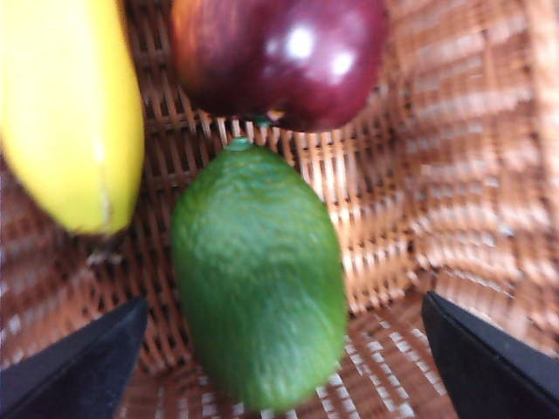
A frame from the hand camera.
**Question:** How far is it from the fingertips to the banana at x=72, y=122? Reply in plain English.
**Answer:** Straight-line range from the fingertips to the banana at x=72, y=122: 8.2 cm.

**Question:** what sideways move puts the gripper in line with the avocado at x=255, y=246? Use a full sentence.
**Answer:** The TCP must translate sideways to align with the avocado at x=255, y=246, by 0.9 cm left.

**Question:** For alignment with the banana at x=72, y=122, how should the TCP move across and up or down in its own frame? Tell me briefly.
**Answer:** Go 6.0 cm left and 5.5 cm up.

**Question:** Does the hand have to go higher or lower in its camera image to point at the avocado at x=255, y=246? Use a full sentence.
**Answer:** In the wrist camera image, pointing straight at the avocado at x=255, y=246 requires the gripper to move up.

